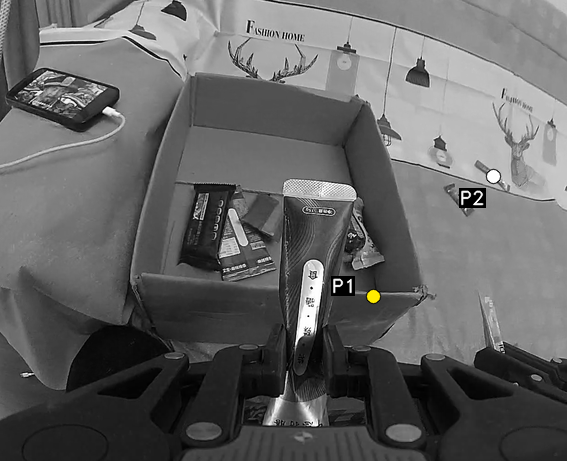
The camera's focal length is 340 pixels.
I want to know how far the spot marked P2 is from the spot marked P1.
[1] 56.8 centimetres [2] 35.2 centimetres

1

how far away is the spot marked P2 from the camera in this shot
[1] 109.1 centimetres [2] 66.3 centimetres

2

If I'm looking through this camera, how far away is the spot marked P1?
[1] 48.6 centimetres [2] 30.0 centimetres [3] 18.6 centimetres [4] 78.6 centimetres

2

